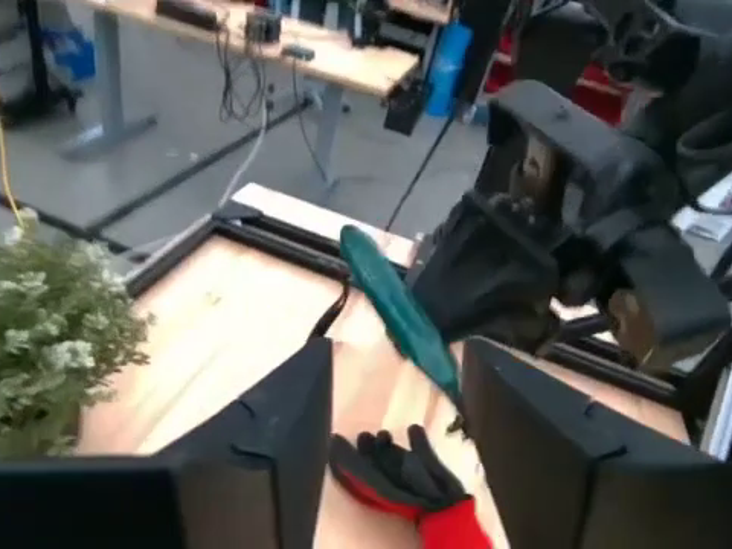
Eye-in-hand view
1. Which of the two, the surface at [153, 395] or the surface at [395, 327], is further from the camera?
surface at [153, 395]
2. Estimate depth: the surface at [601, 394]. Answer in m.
0.68
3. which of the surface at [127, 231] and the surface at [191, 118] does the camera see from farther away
surface at [191, 118]
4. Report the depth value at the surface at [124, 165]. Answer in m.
2.58
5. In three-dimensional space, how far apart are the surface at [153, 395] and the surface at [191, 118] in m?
3.10
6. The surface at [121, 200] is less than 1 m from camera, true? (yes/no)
no
